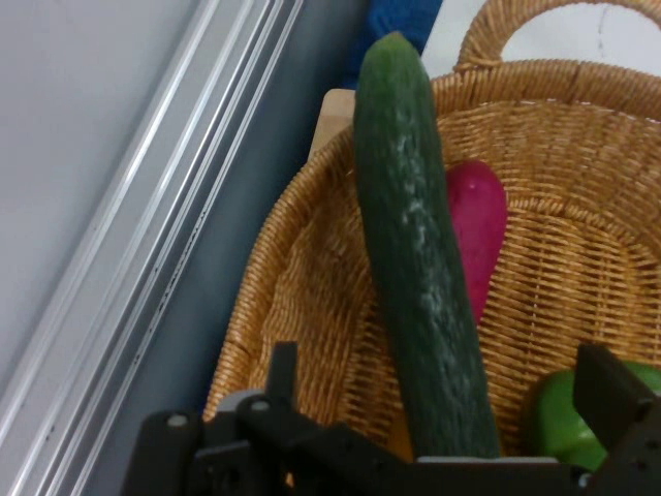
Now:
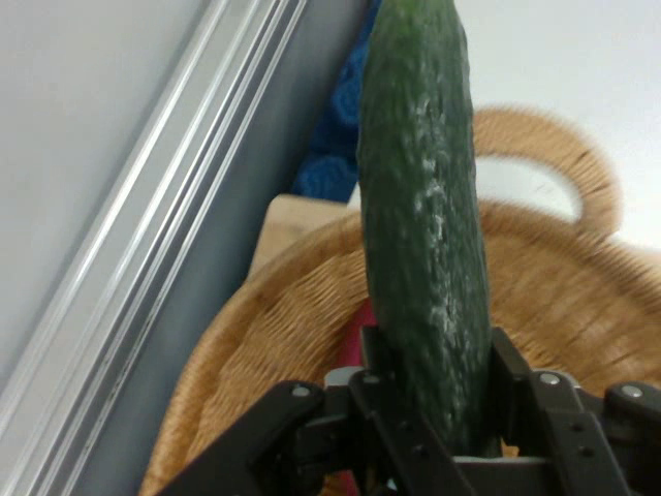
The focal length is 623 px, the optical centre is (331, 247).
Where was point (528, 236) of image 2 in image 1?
[616, 100]
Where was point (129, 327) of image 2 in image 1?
[176, 237]
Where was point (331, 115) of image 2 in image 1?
[369, 34]
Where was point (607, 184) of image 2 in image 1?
out of view
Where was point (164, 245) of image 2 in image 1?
[209, 156]
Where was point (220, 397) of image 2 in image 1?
[291, 274]
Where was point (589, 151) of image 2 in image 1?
out of view
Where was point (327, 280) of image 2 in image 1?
hidden
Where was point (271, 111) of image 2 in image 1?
[309, 27]
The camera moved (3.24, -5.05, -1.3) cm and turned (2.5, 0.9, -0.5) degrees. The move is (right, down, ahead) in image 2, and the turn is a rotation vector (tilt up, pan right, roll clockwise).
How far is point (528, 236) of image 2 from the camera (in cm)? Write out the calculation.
Match in image 1: (616, 100)
Lens distortion: small
Without the rotation = (616, 100) rotated by (-2.5, -0.9, 0.5) degrees = (603, 132)
Disparity in y = 132 - 236 = -104 px
Pixels from centre = 132 - 247 = -115 px
Depth = (focal length * move down - pixels from centre * move ahead) / disparity = (623 * (-5.05) - (-115) * (-1.3)) / (-104) = (-3146.15 - 149.5) / (-104) = -3295.65 / (-104) = 31.7 cm
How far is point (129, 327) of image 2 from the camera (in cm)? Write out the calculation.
Match in image 1: (176, 237)
Lens distortion: small
Without the rotation = (176, 237) rotated by (-2.5, -0.9, 0.5) degrees = (166, 263)
Disparity in y = 263 - 327 = -64 px
Pixels from centre = 263 - 247 = 16 px
Depth = (focal length * move down - pixels from centre * move ahead) / disparity = (623 * (-5.05) - 16 * (-1.3)) / (-64) = (-3146.15 - (-20.8)) / (-64) = -3125.35 / (-64) = 48.8 cm
